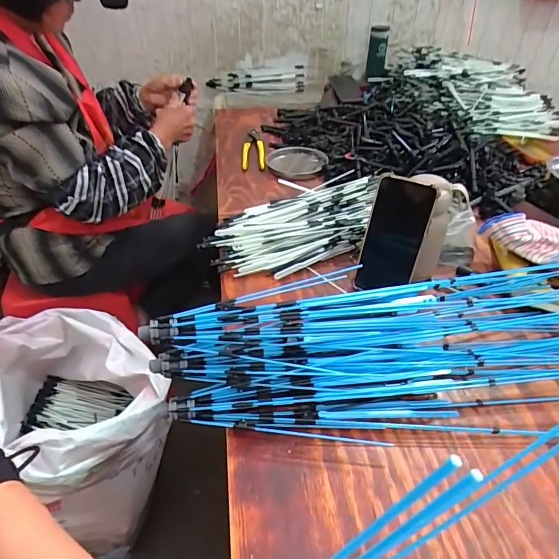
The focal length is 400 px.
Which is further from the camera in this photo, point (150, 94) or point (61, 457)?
point (150, 94)

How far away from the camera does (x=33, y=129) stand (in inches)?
26.18

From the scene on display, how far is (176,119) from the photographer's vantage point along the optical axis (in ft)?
2.99

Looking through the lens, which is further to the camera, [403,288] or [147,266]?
[147,266]

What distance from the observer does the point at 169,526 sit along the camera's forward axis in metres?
1.03

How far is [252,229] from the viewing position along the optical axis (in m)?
0.62

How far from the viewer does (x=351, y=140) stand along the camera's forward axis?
89.8 cm

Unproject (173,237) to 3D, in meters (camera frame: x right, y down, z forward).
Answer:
(-0.257, -0.102, 0.983)

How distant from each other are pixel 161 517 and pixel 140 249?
684mm

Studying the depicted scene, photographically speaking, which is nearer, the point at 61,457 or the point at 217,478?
the point at 61,457

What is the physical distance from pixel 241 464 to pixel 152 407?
40.1 cm

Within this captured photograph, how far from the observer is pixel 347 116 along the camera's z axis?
109.1 cm

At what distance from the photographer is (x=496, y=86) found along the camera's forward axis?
1154mm

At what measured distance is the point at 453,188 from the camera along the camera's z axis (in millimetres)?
527

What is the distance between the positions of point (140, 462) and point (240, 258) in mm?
522

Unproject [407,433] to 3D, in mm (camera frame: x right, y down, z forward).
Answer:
(130, 157, 413)

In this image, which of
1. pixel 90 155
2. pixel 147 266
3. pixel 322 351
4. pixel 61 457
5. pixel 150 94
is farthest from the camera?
pixel 147 266

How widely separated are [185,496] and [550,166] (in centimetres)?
113.3

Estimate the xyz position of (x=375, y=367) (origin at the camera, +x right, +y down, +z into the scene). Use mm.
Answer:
(101, 92, 426)

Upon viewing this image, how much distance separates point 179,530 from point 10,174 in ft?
2.97

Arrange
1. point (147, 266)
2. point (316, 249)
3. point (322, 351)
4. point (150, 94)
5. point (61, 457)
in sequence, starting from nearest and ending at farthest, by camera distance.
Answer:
point (322, 351) < point (316, 249) < point (61, 457) < point (150, 94) < point (147, 266)

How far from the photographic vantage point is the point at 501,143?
98.5cm

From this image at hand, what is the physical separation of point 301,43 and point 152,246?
2.685 feet
